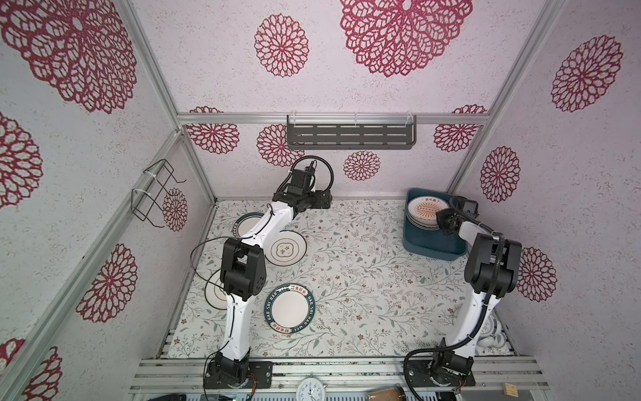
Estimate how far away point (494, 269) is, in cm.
52.6
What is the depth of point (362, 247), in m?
1.061
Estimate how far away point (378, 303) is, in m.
0.906
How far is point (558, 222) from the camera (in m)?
0.712
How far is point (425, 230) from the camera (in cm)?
109.0
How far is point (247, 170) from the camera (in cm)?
115.4
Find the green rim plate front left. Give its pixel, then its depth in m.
(289, 315), 0.868 m
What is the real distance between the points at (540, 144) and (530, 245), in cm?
32.0
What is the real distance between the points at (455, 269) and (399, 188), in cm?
47.1
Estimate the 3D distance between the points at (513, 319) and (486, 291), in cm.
42.7
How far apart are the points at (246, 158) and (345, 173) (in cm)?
46.0
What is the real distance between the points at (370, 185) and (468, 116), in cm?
48.8
